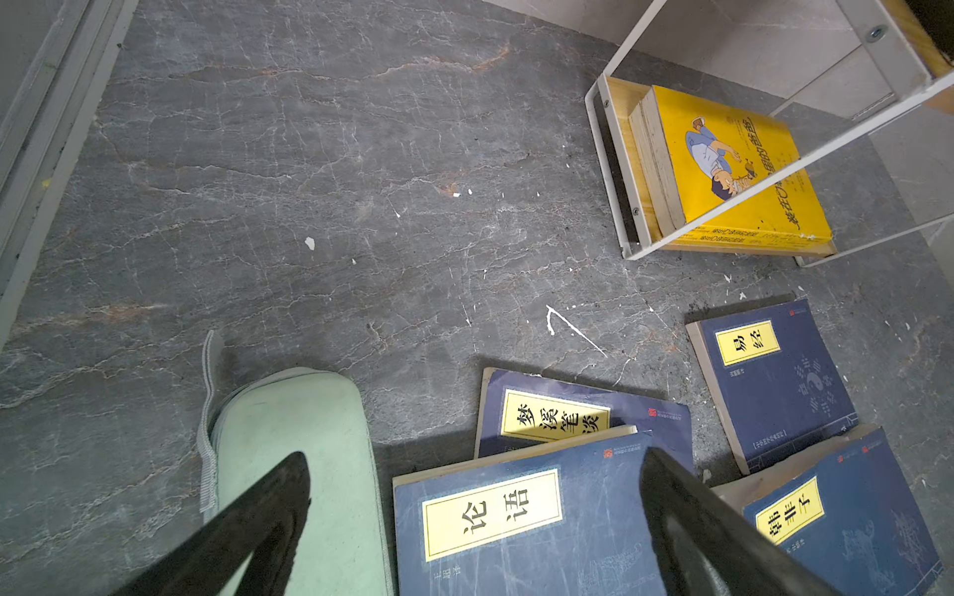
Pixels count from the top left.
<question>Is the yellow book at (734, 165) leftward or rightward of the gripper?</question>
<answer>right</answer>
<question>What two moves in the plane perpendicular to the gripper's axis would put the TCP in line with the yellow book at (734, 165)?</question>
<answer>right 10.8 in / up 1.3 in</answer>
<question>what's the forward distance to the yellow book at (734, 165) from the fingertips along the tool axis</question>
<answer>approx. 11.8 in</answer>
